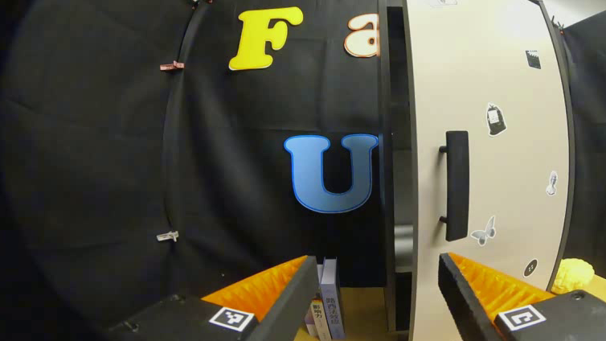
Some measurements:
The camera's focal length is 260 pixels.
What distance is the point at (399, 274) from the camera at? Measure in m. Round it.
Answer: 0.42 meters.
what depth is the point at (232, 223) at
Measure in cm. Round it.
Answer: 96 centimeters.
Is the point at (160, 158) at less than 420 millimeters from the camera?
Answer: Nope.
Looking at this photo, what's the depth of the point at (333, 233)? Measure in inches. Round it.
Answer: 35 inches.
